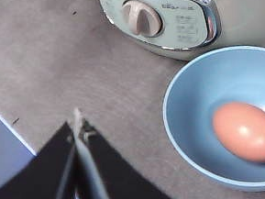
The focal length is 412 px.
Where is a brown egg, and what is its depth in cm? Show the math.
Pixel: (247, 131)
Endpoints: (235, 154), (261, 110)
Apparent size = sqrt((261 - 235)^2 + (154 - 110)^2) = 51 px
Actual size: about 4.2 cm
Depth = focal length * actual size / apparent size = 412 * 4.2 / 51 = 33.9 cm
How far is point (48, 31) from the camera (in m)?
0.515
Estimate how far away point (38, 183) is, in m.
0.089
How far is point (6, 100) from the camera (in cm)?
46.7
